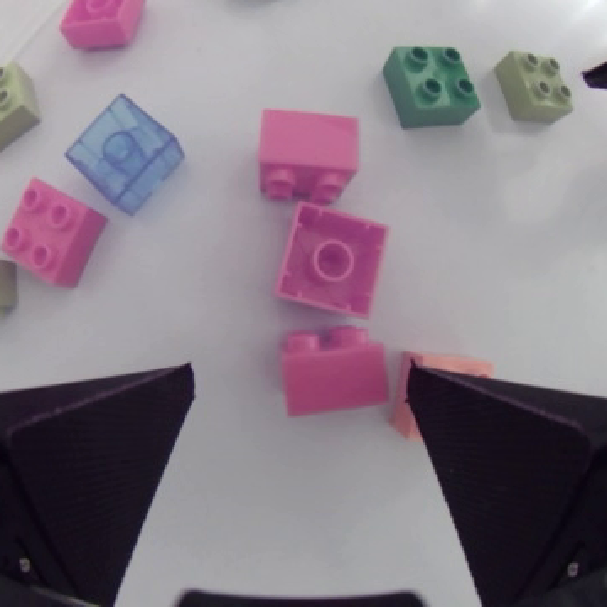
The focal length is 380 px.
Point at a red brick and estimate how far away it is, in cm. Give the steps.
Position in the image: (333, 371)
Edges: (281, 376), (385, 362)
Size in pixels = √((385 - 281)² + (376 - 362)²) = 105 px
Actual size ≈ 3.0 cm
Distance from the camera = focal length · actual size / size in pixels = 380 · 3.0 / 105 = 10.9 cm
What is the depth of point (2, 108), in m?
0.116
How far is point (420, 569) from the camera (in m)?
0.139
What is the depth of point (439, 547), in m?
0.140
